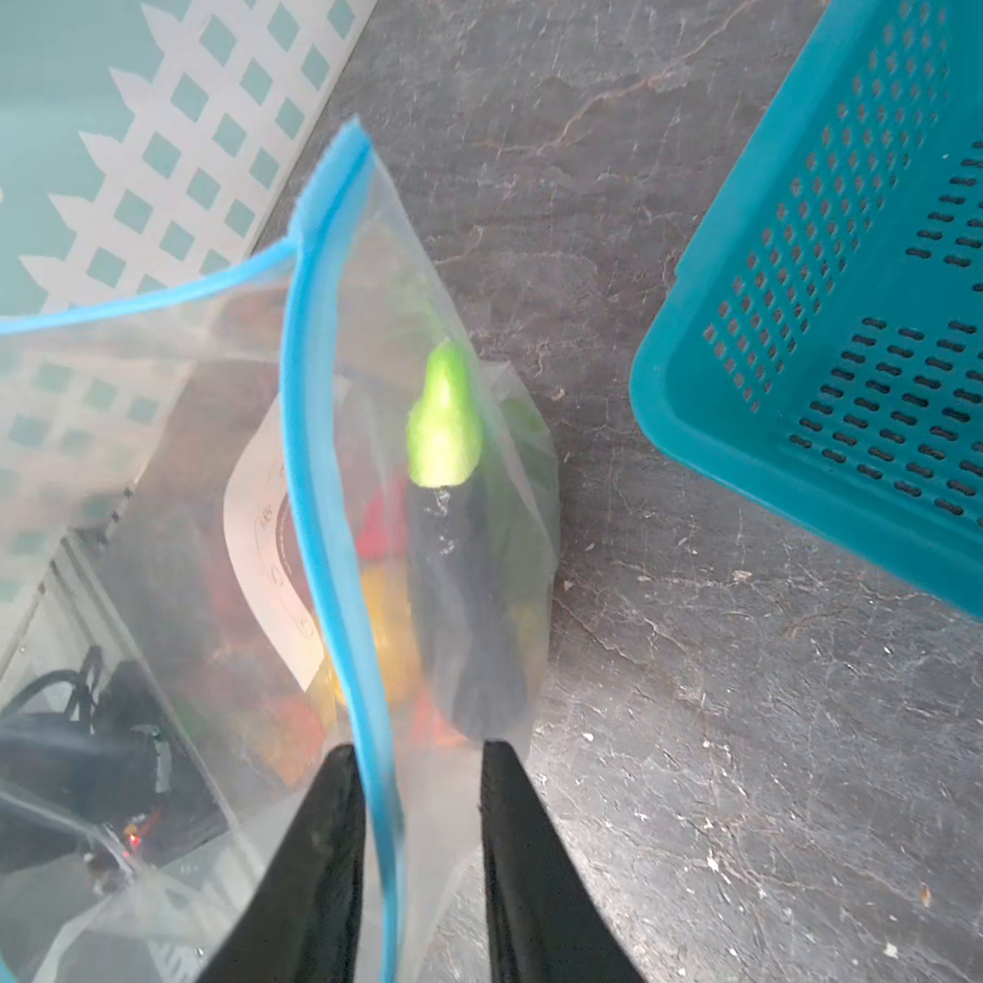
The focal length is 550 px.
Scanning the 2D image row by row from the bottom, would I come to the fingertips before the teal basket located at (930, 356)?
yes
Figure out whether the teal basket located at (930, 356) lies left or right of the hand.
right
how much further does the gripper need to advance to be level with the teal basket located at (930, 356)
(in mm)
about 184 millimetres
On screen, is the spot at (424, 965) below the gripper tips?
yes
